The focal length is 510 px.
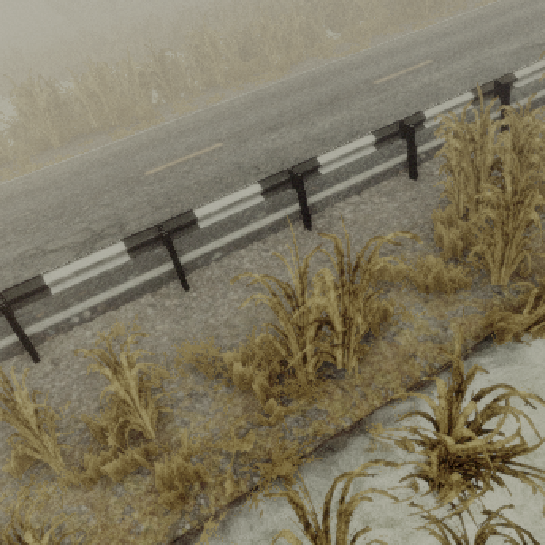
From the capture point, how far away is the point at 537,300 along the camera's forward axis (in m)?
5.28

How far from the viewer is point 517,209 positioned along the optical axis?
4977mm

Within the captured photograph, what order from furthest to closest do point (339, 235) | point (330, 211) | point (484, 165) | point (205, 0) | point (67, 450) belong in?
point (205, 0) > point (330, 211) > point (339, 235) > point (484, 165) > point (67, 450)

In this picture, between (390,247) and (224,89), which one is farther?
(224,89)

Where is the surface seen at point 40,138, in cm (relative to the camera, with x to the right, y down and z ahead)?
(-673, -389, 1473)

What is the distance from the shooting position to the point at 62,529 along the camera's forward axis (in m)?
4.28

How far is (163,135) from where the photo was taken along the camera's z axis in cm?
1243

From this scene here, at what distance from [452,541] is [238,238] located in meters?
4.68

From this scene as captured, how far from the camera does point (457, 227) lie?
21.1ft

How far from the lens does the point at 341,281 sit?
4026 mm

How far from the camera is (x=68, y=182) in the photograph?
10.9m

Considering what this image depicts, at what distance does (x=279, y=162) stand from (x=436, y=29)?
31.8ft

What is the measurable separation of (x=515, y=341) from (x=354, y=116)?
6.51 meters

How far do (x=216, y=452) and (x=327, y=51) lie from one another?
15.2 metres

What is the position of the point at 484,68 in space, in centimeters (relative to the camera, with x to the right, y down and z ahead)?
(468, -450, 1117)

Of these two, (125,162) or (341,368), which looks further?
(125,162)

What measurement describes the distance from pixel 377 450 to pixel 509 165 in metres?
3.62

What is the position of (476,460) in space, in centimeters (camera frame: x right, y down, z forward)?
(143, 131, 354)

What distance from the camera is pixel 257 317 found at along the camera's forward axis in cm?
605

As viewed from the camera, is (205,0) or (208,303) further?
(205,0)

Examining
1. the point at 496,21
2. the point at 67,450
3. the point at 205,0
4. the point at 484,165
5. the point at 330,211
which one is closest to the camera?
the point at 67,450

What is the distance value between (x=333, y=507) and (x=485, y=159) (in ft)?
13.9

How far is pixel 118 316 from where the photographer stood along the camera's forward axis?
6670 mm
